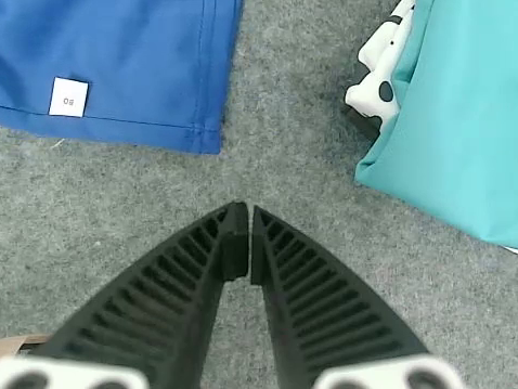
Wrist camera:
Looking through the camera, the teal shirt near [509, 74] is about 23 centimetres away.
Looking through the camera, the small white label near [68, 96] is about 23 centimetres away.
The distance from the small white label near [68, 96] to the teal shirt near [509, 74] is 21 centimetres.
